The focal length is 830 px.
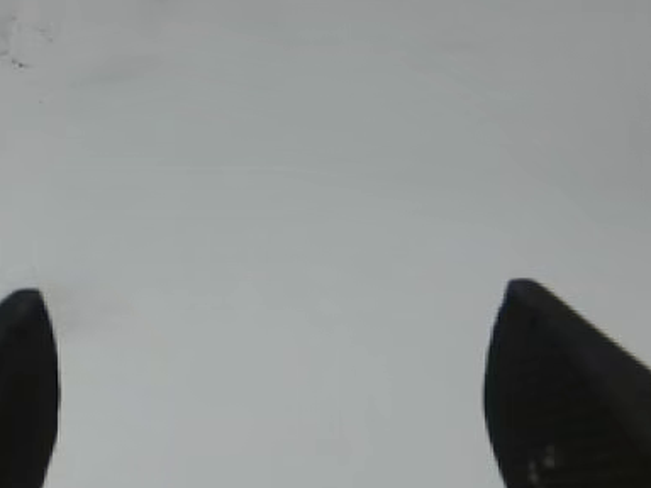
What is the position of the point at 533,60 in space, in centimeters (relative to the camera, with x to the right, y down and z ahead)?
(10.3, -9.1, 41.3)

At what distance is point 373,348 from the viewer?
1.082 ft

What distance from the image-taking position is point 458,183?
37.2cm

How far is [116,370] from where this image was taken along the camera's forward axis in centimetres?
32.9

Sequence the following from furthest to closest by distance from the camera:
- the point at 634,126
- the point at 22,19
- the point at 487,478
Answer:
the point at 22,19
the point at 634,126
the point at 487,478

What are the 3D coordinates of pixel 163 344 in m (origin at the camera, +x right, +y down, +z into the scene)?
(-0.065, 0.040, 0.333)

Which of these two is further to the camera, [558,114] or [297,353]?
[558,114]

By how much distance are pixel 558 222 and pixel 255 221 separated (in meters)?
0.130

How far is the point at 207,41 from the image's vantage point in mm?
426

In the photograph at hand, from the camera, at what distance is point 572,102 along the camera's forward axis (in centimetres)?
39.7

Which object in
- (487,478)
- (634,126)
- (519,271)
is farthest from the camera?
(634,126)

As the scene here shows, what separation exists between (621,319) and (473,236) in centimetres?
6.5

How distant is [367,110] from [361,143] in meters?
0.021

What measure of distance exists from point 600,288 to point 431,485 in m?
0.106

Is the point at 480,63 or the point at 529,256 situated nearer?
the point at 529,256

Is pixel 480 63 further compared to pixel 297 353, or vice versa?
pixel 480 63

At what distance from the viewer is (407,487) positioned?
0.995 ft

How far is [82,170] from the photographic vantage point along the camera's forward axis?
37.9 centimetres

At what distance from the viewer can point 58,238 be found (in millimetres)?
359

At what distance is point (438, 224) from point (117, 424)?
15.4 centimetres

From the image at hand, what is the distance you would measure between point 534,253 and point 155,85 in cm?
19.9

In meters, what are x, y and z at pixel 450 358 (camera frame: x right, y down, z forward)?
(0.048, 0.044, 0.327)

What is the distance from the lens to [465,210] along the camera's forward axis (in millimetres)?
364
